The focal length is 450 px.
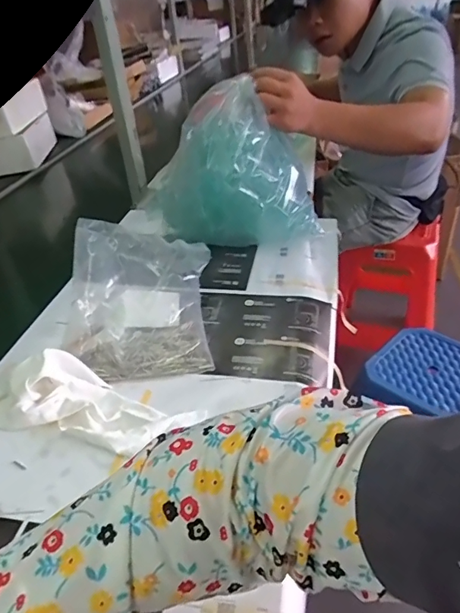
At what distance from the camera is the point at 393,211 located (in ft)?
4.12

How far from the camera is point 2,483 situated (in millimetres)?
451

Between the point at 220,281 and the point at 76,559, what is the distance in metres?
0.54

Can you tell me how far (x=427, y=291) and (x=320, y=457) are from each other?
1.34m

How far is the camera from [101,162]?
1562 millimetres

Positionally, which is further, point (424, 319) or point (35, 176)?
point (424, 319)

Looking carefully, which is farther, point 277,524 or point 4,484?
point 4,484

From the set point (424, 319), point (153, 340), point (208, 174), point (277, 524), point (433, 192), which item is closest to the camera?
point (277, 524)

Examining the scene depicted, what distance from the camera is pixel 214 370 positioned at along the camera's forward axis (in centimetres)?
56.6

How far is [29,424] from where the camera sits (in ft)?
1.64

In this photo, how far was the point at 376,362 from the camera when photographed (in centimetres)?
110.2

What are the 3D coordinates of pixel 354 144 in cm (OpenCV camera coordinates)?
(22.5, -29.2, 81.5)

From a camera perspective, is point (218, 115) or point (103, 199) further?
point (103, 199)

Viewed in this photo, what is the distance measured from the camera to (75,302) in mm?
618

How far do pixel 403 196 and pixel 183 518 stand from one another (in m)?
1.19

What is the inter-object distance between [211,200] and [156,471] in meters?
0.54

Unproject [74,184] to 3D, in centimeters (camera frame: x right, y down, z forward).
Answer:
(-54.1, -42.5, 157.2)

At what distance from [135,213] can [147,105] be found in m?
1.51

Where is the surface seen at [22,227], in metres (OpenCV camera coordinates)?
(-0.577, -0.219, 1.255)

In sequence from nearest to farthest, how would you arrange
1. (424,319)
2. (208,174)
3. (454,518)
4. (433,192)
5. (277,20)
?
1. (454,518)
2. (208,174)
3. (277,20)
4. (433,192)
5. (424,319)

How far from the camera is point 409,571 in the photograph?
188 millimetres

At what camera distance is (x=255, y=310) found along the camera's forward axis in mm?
667

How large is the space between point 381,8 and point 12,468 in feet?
3.73
